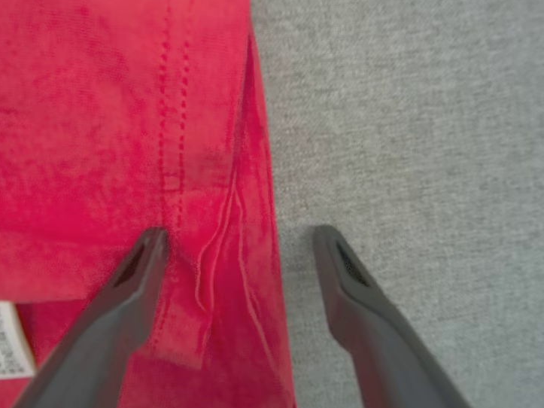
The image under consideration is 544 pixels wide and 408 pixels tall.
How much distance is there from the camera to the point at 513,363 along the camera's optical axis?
117 millimetres

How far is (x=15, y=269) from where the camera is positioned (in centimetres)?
8.5

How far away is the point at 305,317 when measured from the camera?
0.345 ft

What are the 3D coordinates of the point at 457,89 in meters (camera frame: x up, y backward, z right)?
(0.031, -0.106, 0.049)

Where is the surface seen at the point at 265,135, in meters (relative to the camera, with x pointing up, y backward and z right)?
(0.018, -0.096, -0.002)

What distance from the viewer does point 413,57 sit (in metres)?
0.10

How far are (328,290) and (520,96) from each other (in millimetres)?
76

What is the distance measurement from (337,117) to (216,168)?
36mm

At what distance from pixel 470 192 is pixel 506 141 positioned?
0.02 m

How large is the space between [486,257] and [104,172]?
0.11 meters

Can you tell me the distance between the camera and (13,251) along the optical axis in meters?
0.09

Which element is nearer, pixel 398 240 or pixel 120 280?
pixel 120 280

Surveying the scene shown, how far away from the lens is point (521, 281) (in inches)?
4.47

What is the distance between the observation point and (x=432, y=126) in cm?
10.6

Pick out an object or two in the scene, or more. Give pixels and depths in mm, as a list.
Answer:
- grey cushion (495, 164): 109 mm

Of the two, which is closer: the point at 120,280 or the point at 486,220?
the point at 120,280

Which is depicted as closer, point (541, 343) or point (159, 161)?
point (159, 161)

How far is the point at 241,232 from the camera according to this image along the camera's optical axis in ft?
0.31
